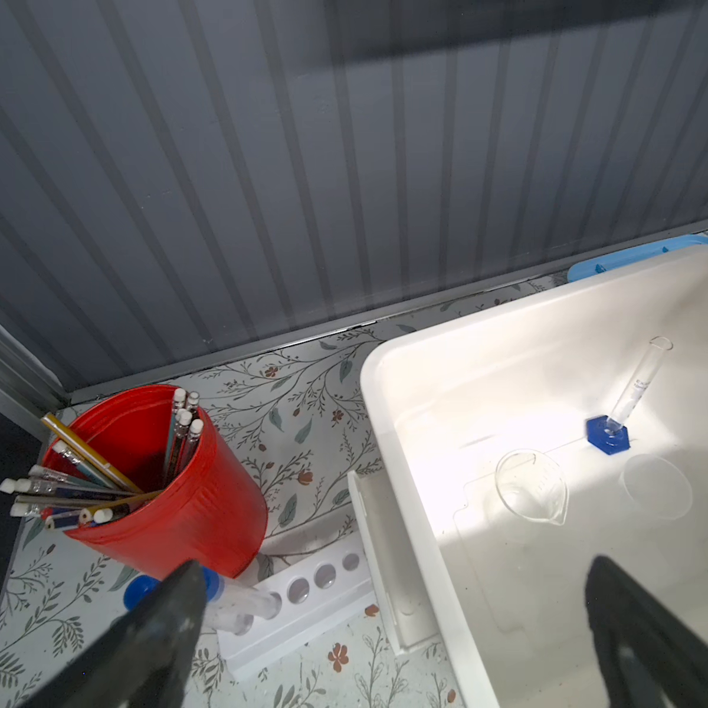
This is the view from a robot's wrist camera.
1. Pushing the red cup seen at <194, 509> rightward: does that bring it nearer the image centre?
yes
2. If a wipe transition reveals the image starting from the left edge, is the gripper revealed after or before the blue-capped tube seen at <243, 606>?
after
